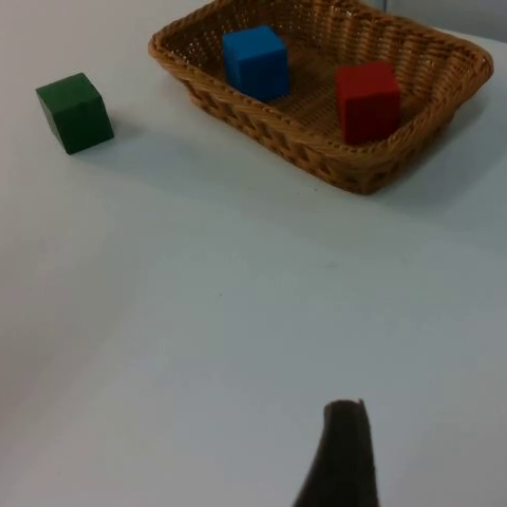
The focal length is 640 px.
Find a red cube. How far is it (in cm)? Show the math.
Location: (368, 89)
Endpoints: (338, 107), (399, 97)
Size in the image = √((399 − 338)² + (107 − 97)²) = 62 px
True size ≈ 5.2 cm
Distance from the camera = focal length × true size / size in the image = 640 × 5.2 / 62 = 53.7 cm
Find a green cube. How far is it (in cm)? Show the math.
Location: (72, 102)
Endpoints: (49, 123), (102, 103)
Size in the image = √((102 − 49)² + (123 − 103)²) = 57 px
True size ≈ 5.2 cm
Distance from the camera = focal length × true size / size in the image = 640 × 5.2 / 57 = 58.4 cm
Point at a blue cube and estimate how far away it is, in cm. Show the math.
Location: (255, 53)
Endpoints: (226, 69), (286, 59)
Size in the image = √((286 − 226)² + (69 − 59)²) = 61 px
True size ≈ 6.1 cm
Distance from the camera = focal length × true size / size in the image = 640 × 6.1 / 61 = 64.0 cm
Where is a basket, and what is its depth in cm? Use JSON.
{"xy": [327, 34], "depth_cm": 68.0}
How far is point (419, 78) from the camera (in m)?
0.625
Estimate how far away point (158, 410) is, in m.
0.436
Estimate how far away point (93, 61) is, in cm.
73.3
